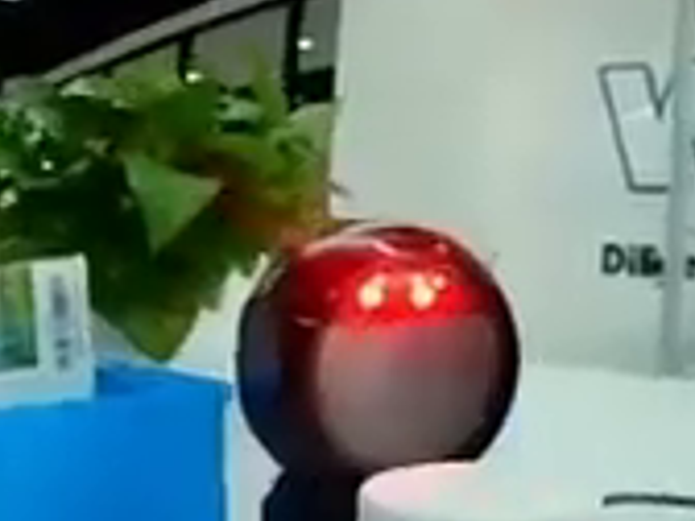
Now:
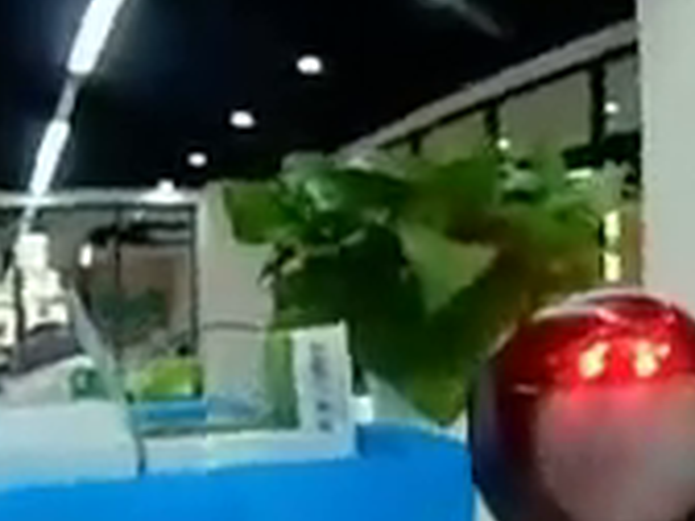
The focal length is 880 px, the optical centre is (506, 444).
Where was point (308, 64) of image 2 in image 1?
out of view
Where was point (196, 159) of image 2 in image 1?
out of view
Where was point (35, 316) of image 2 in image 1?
out of view
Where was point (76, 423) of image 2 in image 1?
out of view
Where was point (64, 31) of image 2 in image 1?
out of view
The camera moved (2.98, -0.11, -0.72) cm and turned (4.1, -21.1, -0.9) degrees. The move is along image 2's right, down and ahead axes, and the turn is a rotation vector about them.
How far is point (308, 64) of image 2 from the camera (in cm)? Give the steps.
Same point in image 1: out of view, so can't triangulate
Depth ≈ 494.0 cm
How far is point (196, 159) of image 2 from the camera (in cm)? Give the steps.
Same point in image 1: out of view, so can't triangulate
Depth ≈ 639.6 cm
